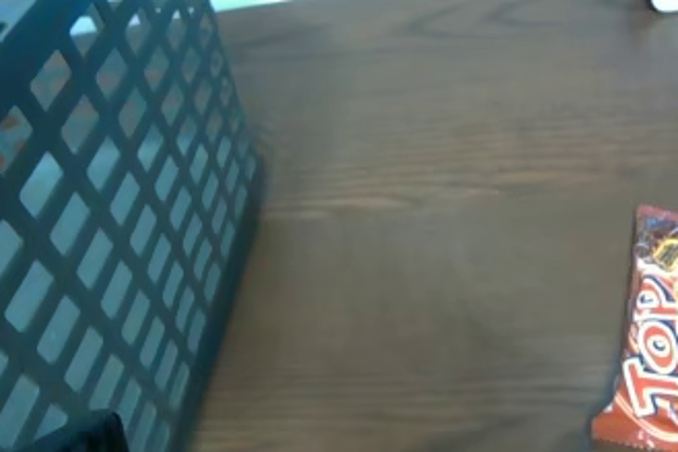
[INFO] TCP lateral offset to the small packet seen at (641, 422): 111 mm right.
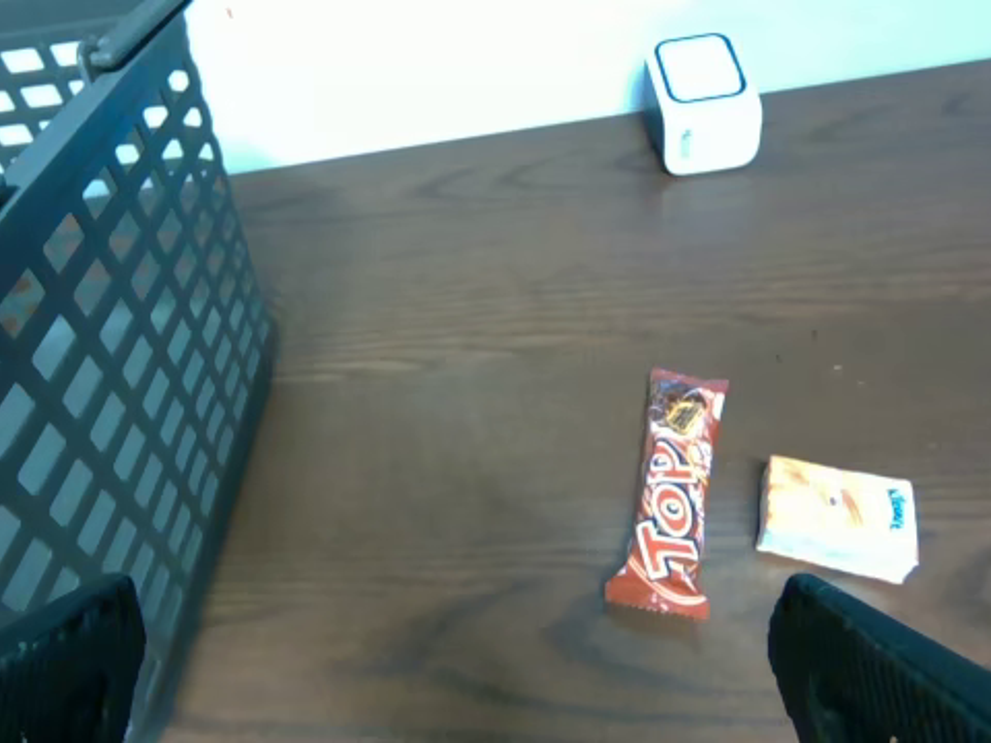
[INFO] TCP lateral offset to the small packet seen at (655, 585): 111 mm right.
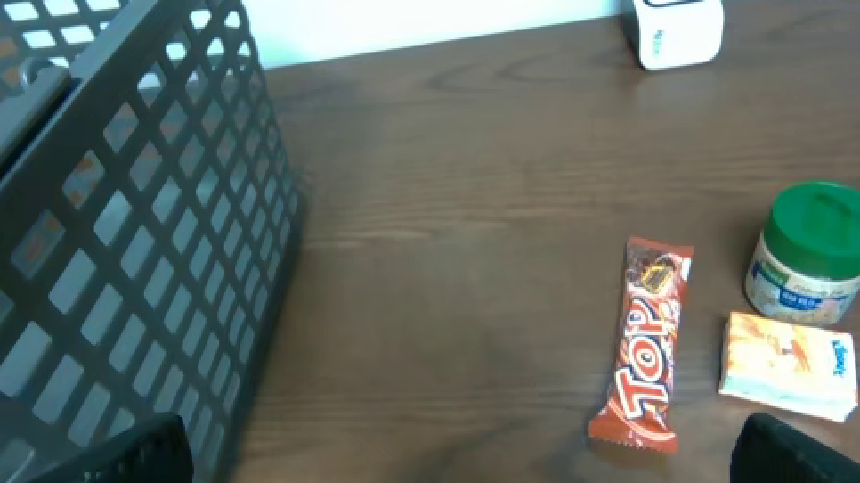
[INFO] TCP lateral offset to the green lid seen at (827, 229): 232 mm right.
